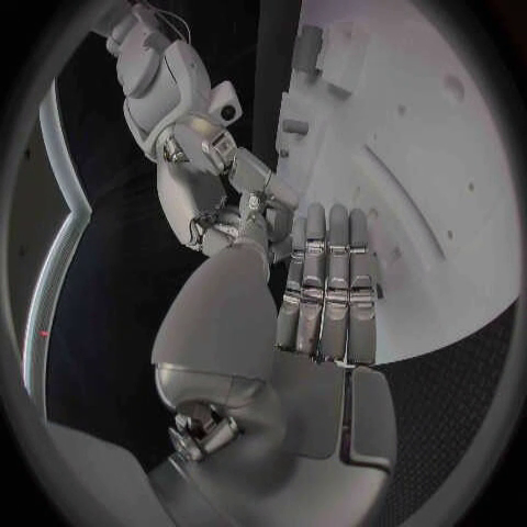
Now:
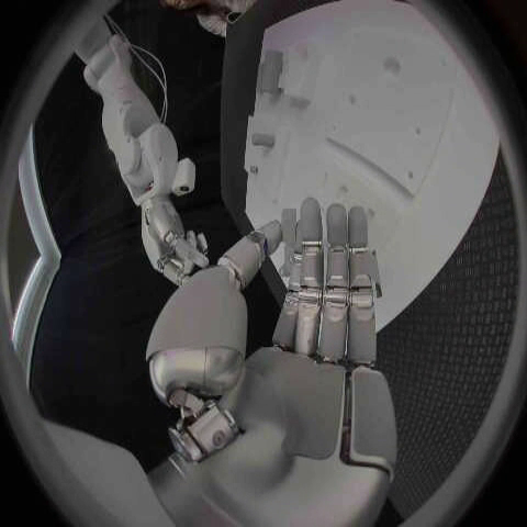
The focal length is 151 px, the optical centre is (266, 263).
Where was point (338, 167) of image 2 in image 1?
[373, 185]
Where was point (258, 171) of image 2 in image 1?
[289, 158]
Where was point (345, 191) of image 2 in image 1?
[375, 215]
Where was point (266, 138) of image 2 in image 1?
[299, 126]
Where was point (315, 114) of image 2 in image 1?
[355, 112]
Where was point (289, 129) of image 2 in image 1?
[324, 120]
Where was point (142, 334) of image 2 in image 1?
[165, 290]
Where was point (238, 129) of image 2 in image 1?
[272, 103]
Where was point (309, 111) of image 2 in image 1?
[348, 106]
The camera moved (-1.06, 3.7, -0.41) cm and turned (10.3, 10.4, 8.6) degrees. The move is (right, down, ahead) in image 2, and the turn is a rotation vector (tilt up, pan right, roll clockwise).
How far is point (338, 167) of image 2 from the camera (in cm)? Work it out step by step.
Same point in image 1: (373, 185)
Lens distortion: too large to triangulate
Depth by eye ≈ 14.5 cm
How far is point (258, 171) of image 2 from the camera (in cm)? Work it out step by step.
Same point in image 1: (289, 158)
Lens distortion: too large to triangulate
Depth by eye ≈ 29.0 cm
